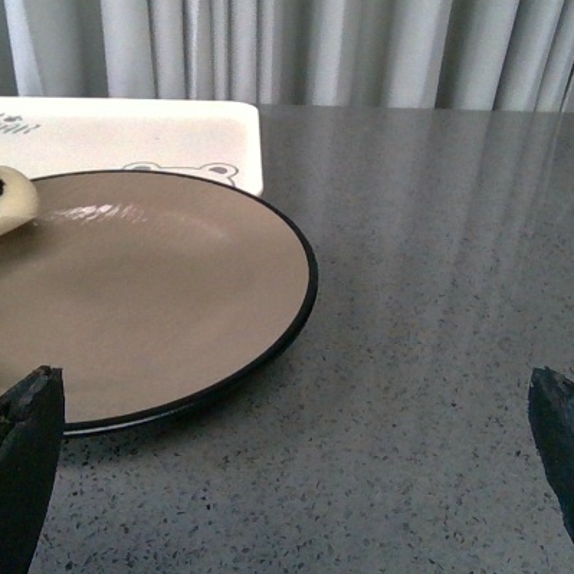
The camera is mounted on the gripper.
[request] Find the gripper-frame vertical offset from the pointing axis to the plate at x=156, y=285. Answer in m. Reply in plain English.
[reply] Move 0.110 m down.
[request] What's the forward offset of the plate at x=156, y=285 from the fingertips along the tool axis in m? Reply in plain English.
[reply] Looks like 0.200 m.
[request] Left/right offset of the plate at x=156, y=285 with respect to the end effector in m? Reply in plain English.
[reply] Looks like 0.055 m left.
